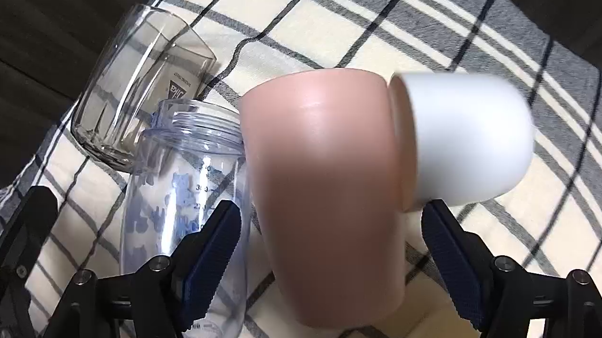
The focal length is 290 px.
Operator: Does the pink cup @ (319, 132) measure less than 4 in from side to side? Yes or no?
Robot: Yes
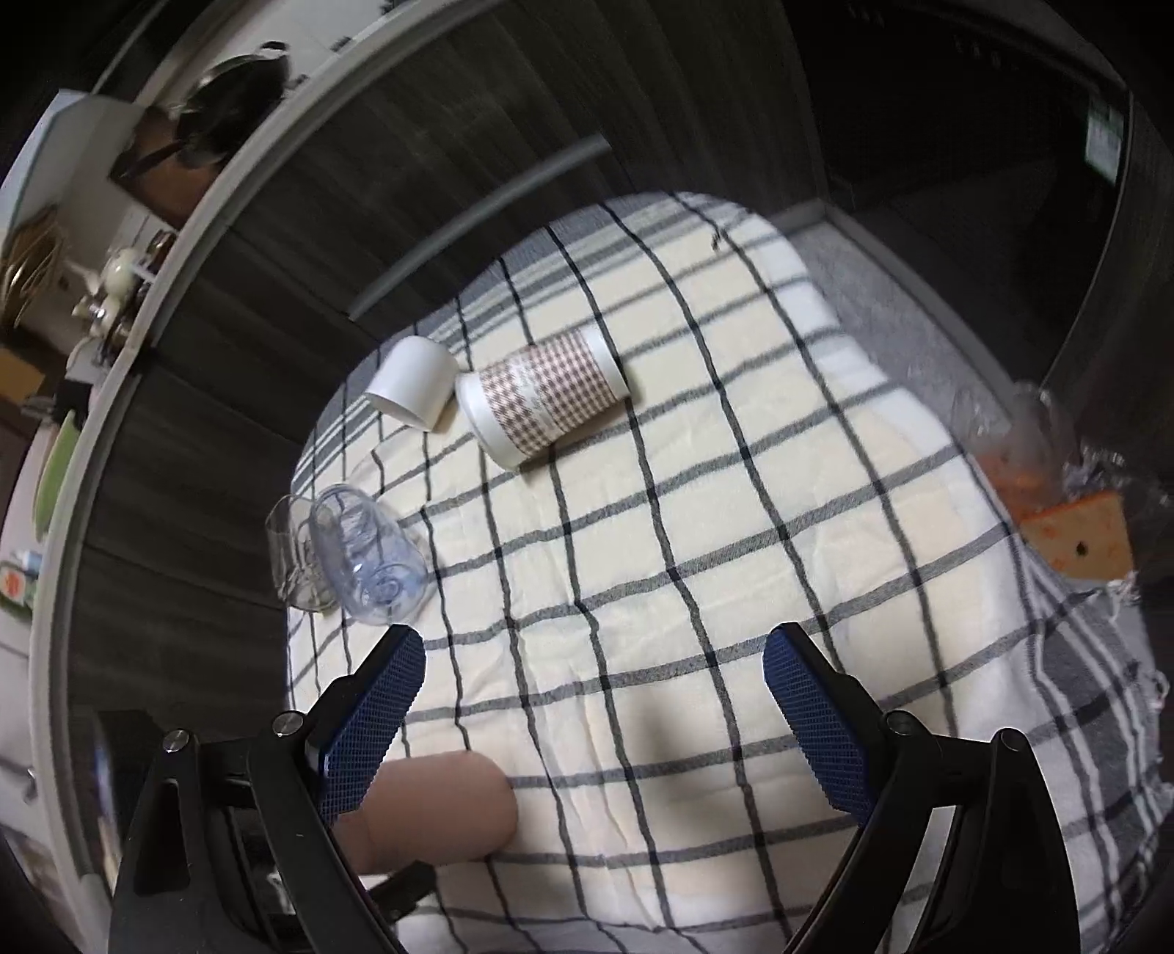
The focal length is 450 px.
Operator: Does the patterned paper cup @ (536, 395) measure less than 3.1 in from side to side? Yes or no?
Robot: Yes
